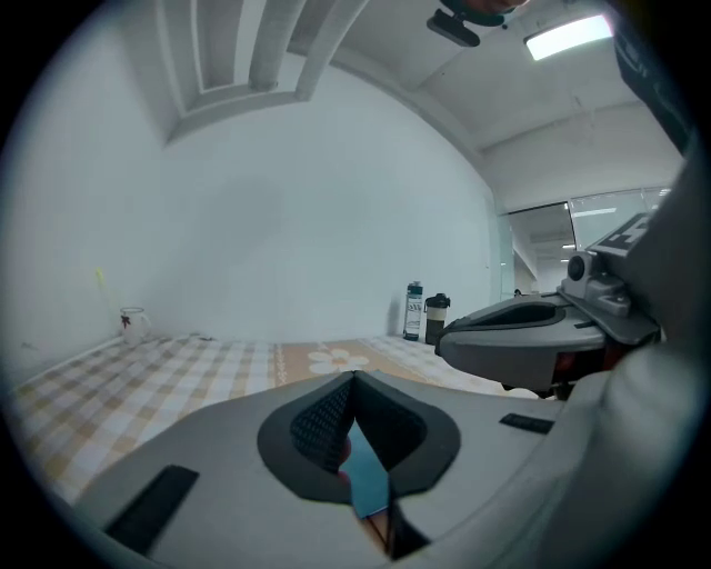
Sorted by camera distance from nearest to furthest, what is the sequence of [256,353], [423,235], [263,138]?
1. [256,353]
2. [263,138]
3. [423,235]

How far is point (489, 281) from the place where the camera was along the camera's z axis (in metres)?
1.405

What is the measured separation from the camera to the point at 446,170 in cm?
108.2

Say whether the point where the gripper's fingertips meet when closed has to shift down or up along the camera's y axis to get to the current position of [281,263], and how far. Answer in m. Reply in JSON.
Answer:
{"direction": "up", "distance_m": 0.117}

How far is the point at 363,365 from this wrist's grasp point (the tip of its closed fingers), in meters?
0.376

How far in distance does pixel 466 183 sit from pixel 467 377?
1.623 m

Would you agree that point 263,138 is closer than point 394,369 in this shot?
No

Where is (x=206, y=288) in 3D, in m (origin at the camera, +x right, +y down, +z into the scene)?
(-0.474, 0.020, 0.431)

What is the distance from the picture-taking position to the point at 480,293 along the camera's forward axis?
1280 millimetres

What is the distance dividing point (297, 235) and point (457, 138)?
8.384 feet

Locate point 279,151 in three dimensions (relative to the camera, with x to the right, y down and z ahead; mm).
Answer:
(-297, -515, 529)

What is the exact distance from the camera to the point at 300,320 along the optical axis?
57.9 cm

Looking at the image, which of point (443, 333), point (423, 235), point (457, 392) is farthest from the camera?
point (423, 235)

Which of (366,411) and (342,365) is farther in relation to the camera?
(342,365)

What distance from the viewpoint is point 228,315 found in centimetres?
46.5

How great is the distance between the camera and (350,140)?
679 mm

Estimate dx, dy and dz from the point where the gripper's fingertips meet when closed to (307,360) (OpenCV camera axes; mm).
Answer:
(-141, 166, 324)

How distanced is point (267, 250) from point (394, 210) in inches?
24.51

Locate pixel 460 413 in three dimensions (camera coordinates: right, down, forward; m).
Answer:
(0.039, 0.049, 0.047)

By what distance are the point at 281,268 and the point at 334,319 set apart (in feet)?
0.906

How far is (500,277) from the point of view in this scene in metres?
1.560

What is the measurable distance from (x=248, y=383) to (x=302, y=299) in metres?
0.341

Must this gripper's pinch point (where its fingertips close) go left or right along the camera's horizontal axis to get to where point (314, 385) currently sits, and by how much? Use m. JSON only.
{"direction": "left", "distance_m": 0.031}

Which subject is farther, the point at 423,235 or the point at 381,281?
the point at 423,235

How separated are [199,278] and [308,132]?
726 mm

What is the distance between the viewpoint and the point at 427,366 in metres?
0.438

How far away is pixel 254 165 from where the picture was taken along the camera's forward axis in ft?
1.610
